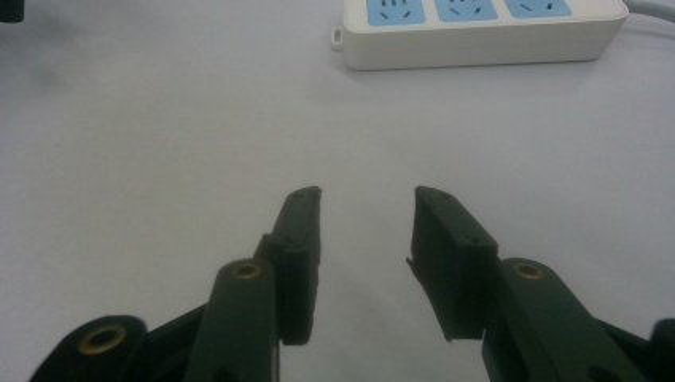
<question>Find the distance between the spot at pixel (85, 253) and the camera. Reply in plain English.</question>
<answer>Depth: 16.8 cm.</answer>
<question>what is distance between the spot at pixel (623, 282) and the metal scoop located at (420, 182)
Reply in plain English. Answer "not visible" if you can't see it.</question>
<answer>not visible</answer>
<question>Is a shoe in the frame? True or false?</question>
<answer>false</answer>
